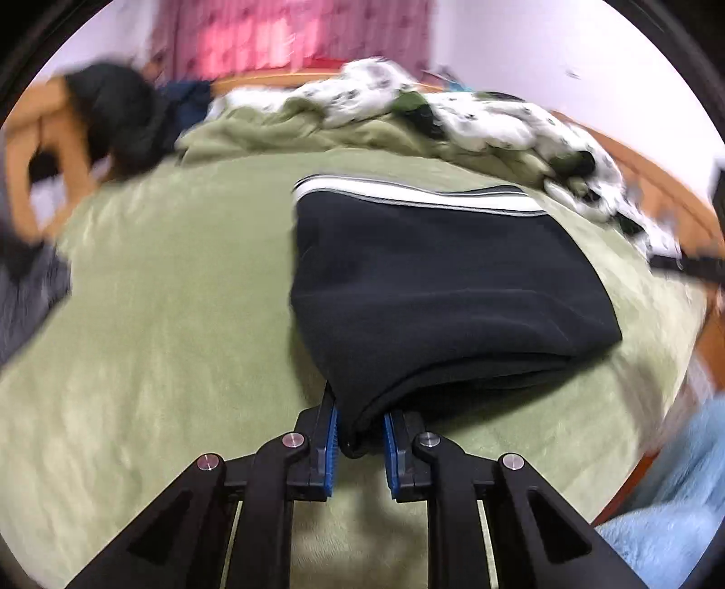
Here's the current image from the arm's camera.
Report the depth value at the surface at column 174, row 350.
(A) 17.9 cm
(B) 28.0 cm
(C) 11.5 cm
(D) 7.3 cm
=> A
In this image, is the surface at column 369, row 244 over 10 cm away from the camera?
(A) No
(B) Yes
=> B
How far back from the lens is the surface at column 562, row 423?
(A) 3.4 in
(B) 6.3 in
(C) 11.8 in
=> B
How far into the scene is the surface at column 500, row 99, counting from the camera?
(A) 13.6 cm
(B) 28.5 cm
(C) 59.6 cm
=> C
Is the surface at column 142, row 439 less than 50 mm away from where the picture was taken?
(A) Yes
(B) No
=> B
